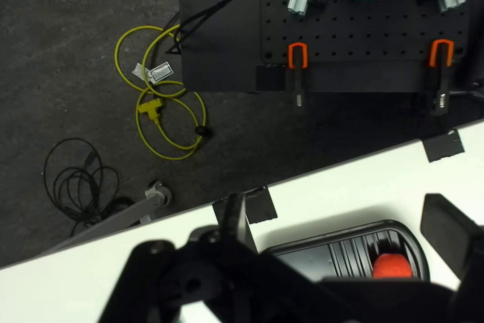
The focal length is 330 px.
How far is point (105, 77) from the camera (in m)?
1.466
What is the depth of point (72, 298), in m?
0.649
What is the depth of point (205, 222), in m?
0.570
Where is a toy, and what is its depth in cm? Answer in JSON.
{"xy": [392, 265], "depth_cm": 47.0}
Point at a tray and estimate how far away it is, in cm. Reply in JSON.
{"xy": [303, 259], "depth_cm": 53.9}
